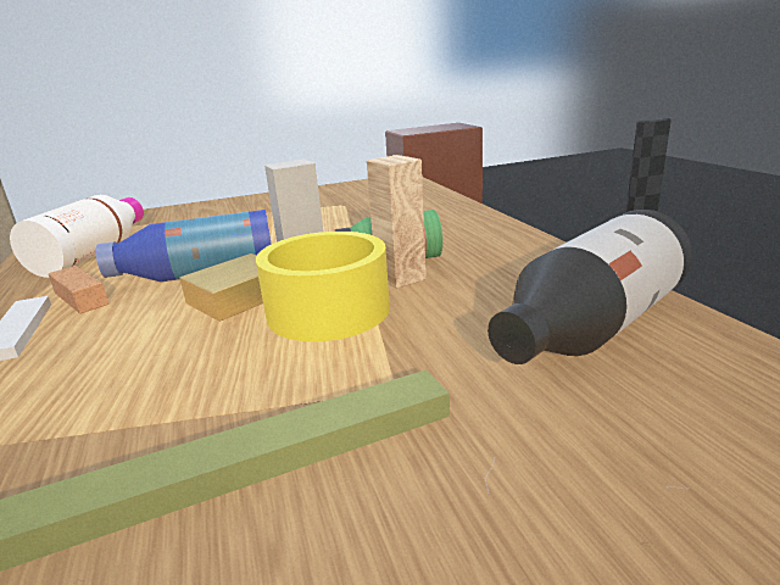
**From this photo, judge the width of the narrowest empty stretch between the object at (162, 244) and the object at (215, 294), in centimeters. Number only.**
0.6

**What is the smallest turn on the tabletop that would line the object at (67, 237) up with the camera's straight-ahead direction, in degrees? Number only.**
14

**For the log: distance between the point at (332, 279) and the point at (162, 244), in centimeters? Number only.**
19.1

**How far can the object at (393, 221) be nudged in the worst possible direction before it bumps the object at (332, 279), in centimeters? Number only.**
1.6

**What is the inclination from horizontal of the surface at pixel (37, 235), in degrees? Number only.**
90

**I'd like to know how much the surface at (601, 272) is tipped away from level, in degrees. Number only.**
39

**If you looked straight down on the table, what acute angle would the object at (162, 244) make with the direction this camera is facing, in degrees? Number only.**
77

